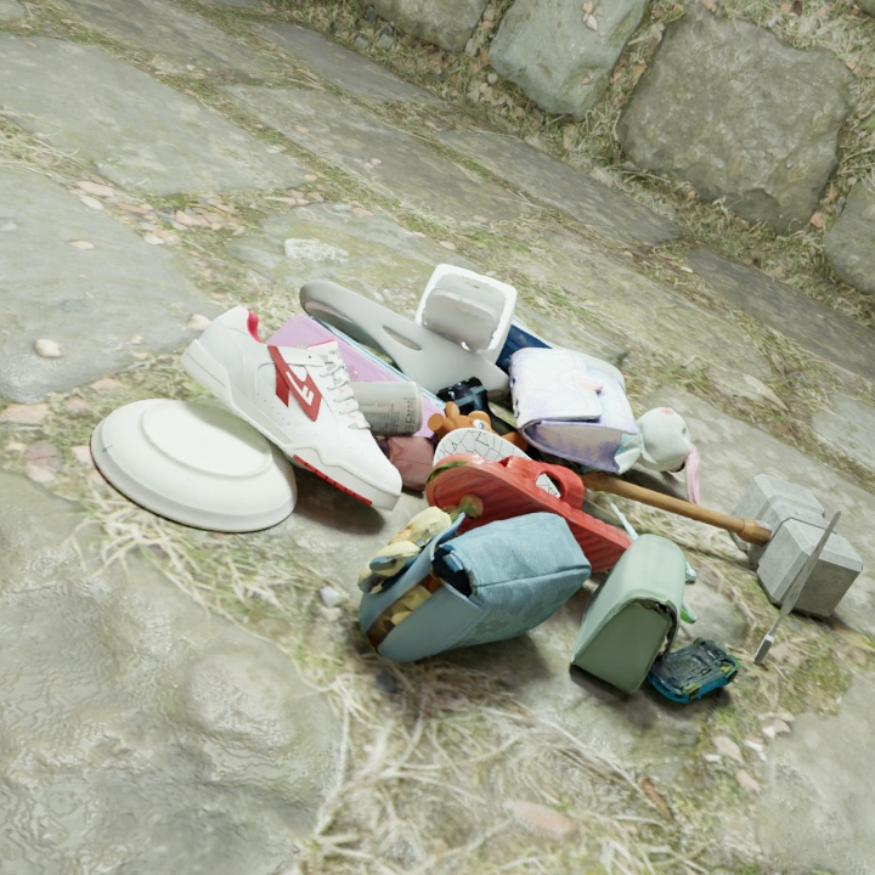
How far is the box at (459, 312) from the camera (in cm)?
127.7
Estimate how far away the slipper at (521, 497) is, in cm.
100.2
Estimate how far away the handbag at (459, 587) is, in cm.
89.9
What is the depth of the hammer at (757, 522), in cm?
125.3
